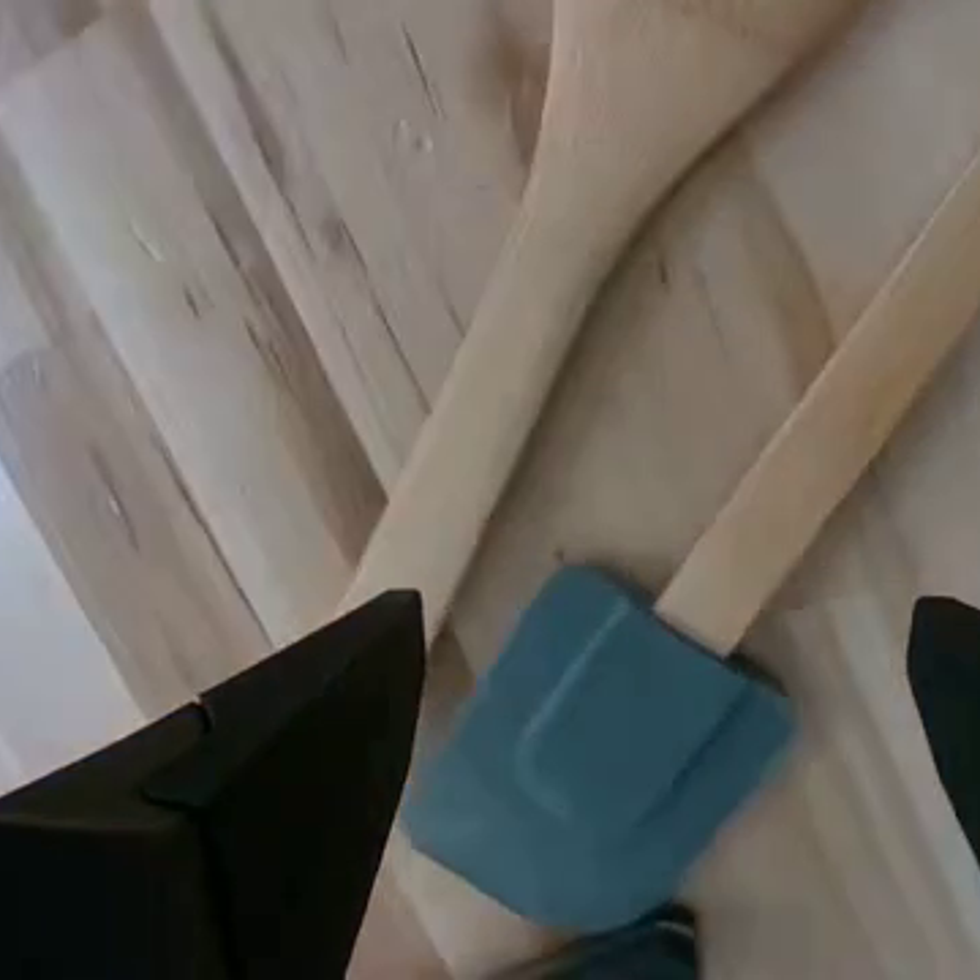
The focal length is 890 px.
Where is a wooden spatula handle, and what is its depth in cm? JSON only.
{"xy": [962, 257], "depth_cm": 15.7}
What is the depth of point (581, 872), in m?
0.20
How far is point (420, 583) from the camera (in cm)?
18.7
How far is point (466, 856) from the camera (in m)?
0.21
